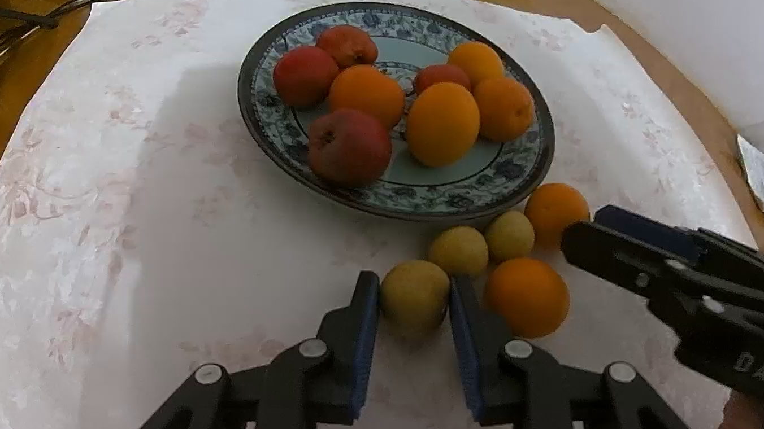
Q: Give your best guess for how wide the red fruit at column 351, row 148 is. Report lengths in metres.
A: 0.031 metres
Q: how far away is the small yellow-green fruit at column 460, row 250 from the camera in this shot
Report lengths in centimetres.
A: 12.9 centimetres
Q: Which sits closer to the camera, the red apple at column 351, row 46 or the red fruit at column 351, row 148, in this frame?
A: the red fruit
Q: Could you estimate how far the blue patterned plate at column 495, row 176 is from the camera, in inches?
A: 6.7 inches
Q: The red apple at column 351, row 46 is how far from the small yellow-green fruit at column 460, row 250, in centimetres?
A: 11.5 centimetres
